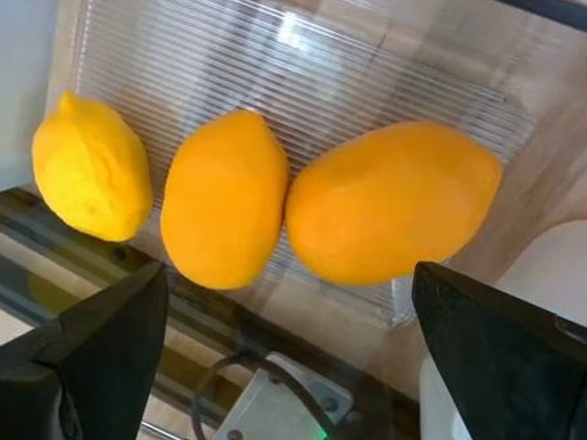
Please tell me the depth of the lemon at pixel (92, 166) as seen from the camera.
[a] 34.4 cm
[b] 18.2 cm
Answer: b
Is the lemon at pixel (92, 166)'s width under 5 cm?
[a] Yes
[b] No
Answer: b
